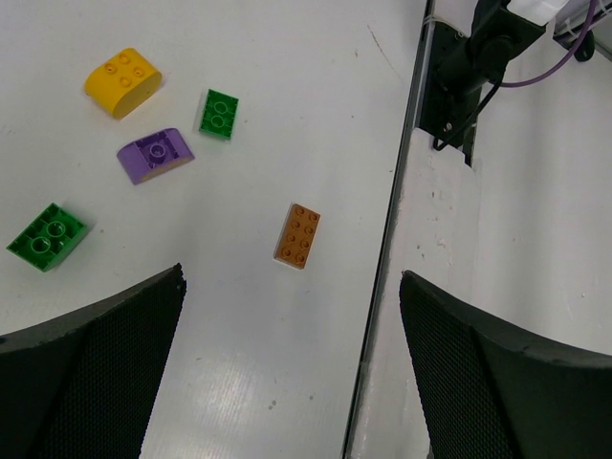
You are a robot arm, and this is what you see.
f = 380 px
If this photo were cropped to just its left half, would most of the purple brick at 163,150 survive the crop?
yes
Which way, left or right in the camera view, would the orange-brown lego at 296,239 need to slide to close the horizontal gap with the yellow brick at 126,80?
left
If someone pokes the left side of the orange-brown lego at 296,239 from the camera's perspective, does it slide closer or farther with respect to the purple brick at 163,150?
farther
